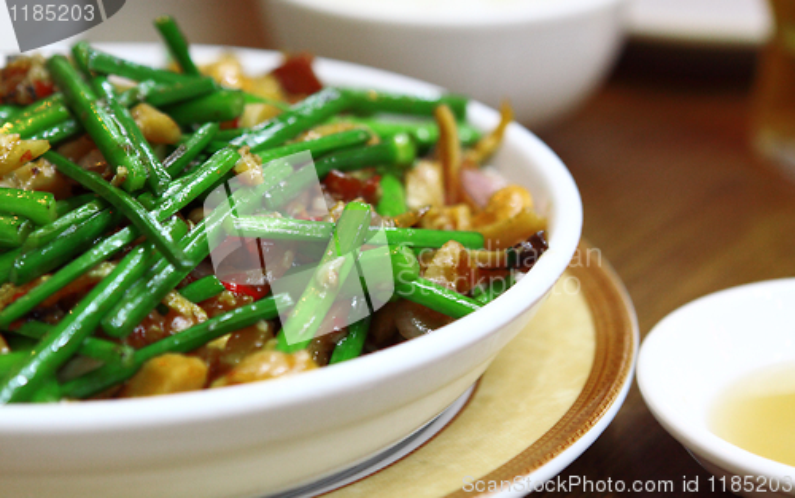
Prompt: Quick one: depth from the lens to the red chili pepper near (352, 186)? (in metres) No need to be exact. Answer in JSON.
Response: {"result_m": 0.26}

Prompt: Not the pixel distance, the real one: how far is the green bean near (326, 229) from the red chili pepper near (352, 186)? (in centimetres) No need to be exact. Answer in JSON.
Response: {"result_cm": 3}

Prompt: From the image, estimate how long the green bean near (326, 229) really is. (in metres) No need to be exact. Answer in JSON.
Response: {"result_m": 0.06}

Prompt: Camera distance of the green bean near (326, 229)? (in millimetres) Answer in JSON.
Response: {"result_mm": 236}

